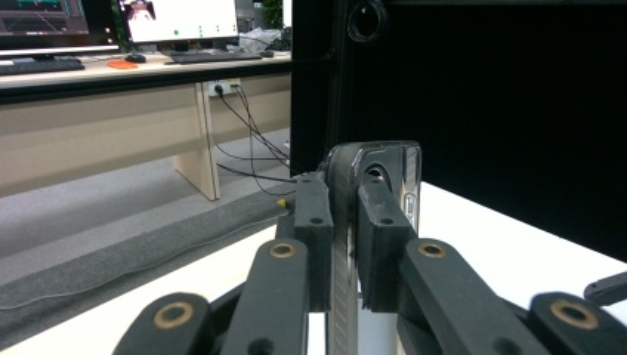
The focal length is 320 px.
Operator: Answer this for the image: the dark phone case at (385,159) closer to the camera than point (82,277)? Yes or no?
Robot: Yes
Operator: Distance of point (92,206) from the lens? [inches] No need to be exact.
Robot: It's roughly 69 in from the lens.
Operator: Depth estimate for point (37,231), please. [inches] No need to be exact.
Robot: The depth is 61 in.
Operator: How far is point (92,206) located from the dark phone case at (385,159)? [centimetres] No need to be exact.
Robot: Approximately 207 cm.
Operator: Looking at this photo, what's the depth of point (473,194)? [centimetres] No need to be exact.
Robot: 119 cm.
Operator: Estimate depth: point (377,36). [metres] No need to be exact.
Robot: Somewhere near 1.22 m.
